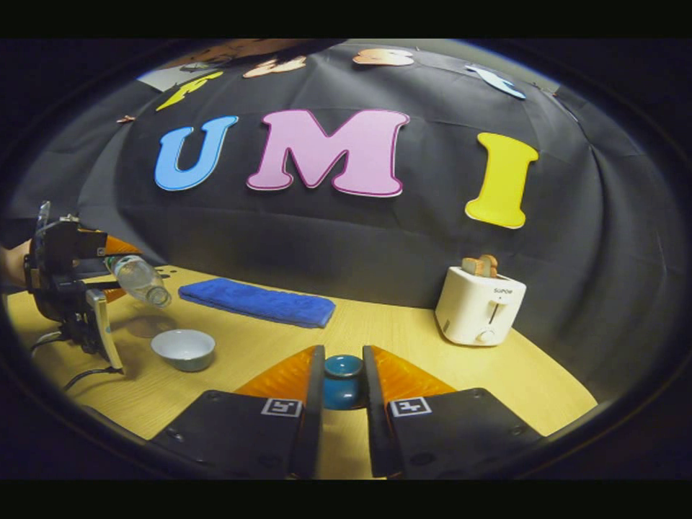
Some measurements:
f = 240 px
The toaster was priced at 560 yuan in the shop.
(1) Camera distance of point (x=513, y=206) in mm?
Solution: Approx. 470 mm.
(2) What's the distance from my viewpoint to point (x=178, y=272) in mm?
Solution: Approx. 638 mm.
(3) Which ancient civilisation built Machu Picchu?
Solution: The Inca
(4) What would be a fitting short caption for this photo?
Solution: Gripper at work on a tabletop
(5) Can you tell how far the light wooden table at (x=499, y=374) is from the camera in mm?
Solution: Approx. 259 mm.
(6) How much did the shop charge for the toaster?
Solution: The shop charged 560 yuan for it.
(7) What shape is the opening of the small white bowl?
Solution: The opening of the bowl is round.
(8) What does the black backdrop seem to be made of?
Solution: It seems to be made of cloth.
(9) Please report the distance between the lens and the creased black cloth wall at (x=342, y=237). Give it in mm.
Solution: Approx. 572 mm.
